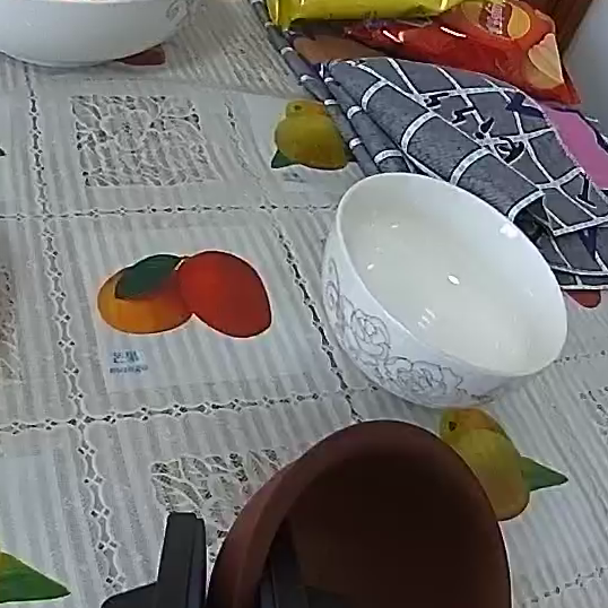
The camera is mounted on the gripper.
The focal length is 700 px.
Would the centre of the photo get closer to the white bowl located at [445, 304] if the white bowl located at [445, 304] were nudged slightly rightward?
no

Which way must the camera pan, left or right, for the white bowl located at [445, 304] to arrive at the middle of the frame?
right

